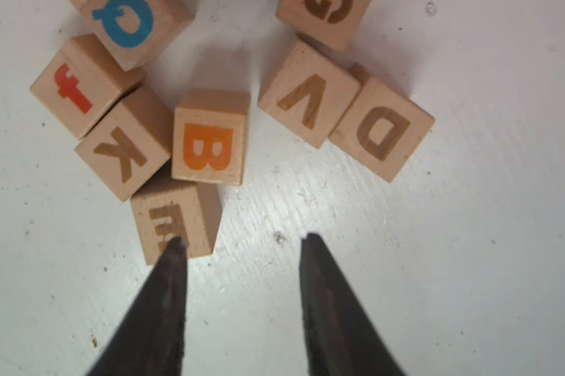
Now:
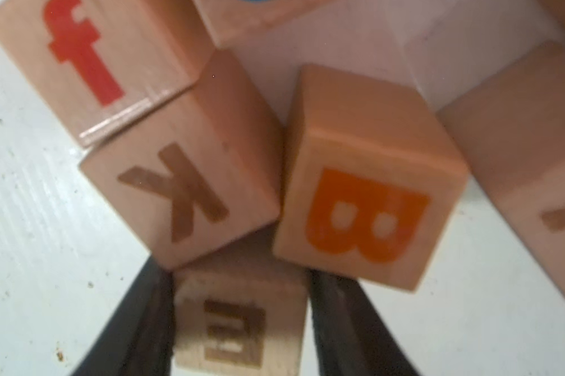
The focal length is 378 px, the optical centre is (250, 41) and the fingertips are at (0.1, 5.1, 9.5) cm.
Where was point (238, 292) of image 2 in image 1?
[164, 199]
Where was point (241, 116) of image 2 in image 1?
[149, 110]
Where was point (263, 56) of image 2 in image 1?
[165, 86]
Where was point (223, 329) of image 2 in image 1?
[163, 226]
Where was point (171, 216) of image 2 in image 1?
[120, 167]
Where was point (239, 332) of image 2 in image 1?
[171, 225]
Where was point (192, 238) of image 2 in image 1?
[132, 178]
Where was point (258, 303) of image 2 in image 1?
[174, 201]
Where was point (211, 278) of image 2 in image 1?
[146, 197]
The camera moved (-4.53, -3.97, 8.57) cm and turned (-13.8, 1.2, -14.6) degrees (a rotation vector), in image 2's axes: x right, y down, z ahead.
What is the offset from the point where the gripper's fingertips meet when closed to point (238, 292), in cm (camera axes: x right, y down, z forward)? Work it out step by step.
Same point in image 1: (164, 199)
Lens distortion: small
With the camera's turn undone = (164, 199) rotated by (13.8, -1.2, 14.6) degrees = (137, 76)
Shift in y = 76 - 292 = -216 px
Pixels from centre = 76 - 41 = 35 px
Depth = (focal length * move down - pixels from centre * move ahead) / shift = (378 * (-3.97) - 35 * 8.57) / (-216) = (-1500.66 - 299.95) / (-216) = -1800.61 / (-216) = 8.3 cm
Right of the camera ≈ -0.2 cm
Down from the camera ≈ 5.2 cm
From the fingertips = (right, down, depth) - fingertips = (-0.2, 5.2, 8.3) - (0.1, 5.1, 9.5) = (-0.3, 0.1, -1.2) cm
Would the fingertips close on that exact spot? yes
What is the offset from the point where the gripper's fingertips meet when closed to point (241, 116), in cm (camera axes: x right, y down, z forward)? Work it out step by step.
Same point in image 1: (149, 110)
Lens distortion: small
With the camera's turn undone = (149, 110) rotated by (13.8, -1.2, 14.6) degrees = (139, -9)
Shift in y = -9 - 116 = -125 px
Pixels from centre = -9 - 41 = -50 px
Depth = (focal length * move down - pixels from centre * move ahead) / shift = (378 * (-3.97) - (-50) * 8.57) / (-125) = (-1500.66 - (-428.5)) / (-125) = -1072.16 / (-125) = 8.6 cm
Right of the camera = (x - centre x) * depth / focal length = (241 - 250) * 8.6 / 378 = -0.2 cm
Down from the camera = (y - centre y) * depth / focal length = (116 - 41) * 8.6 / 378 = 1.7 cm
From the fingertips = (right, down, depth) - fingertips = (-0.2, 1.7, 8.6) - (0.1, 5.1, 9.5) = (-0.3, -3.4, -0.9) cm
Would the fingertips close on that exact spot? no
